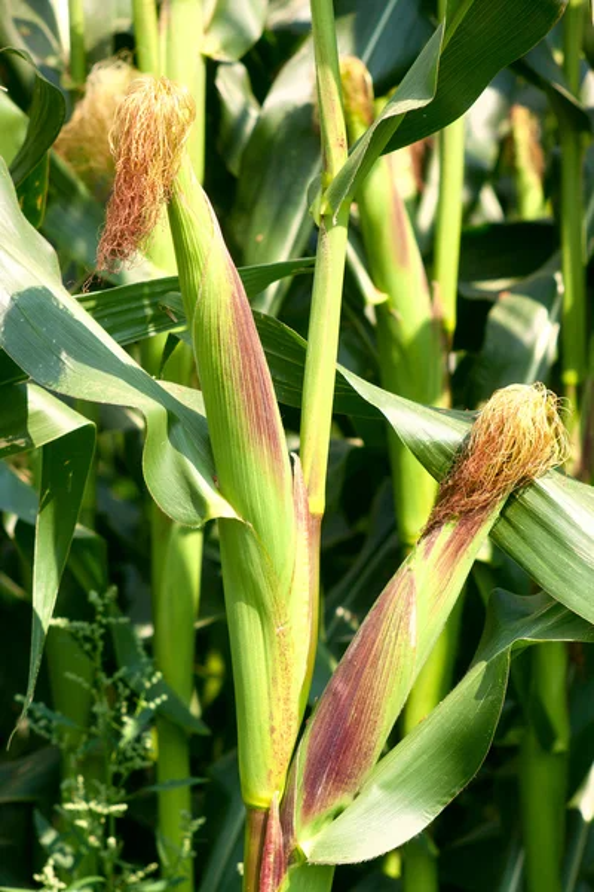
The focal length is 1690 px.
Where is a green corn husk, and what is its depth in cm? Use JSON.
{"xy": [238, 440], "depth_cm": 67.3}
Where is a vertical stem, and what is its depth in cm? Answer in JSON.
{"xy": [178, 677], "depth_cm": 96.5}
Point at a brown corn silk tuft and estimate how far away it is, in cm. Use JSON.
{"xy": [143, 164], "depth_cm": 67.6}
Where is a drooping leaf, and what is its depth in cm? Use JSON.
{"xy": [388, 122], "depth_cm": 71.5}
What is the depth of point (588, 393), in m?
1.033
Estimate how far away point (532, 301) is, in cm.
105.4
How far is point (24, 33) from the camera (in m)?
1.141
